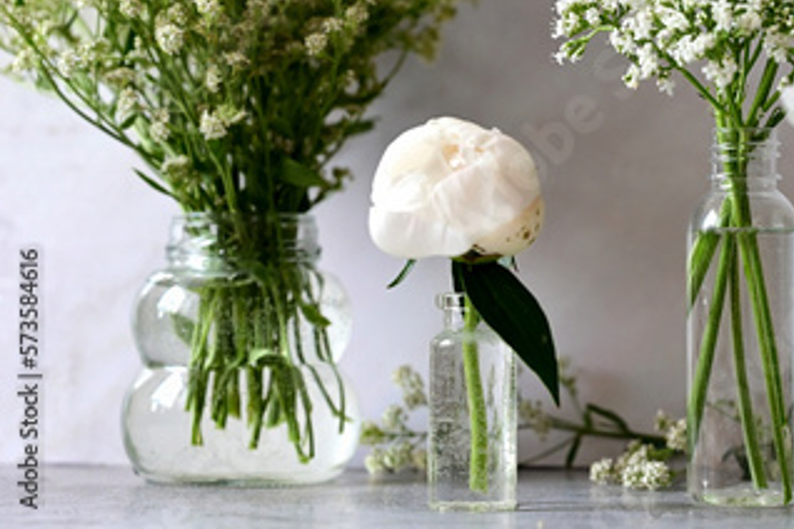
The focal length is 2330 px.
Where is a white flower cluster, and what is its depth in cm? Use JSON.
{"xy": [712, 11], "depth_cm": 84.2}
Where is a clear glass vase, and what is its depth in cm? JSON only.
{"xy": [742, 330], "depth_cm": 87.3}
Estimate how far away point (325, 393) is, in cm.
95.0
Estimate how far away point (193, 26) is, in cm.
92.6
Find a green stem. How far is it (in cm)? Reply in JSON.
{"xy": [757, 308], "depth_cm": 87.0}
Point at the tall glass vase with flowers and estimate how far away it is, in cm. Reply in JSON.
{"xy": [480, 308], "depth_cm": 87.0}
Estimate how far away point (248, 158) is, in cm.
96.3
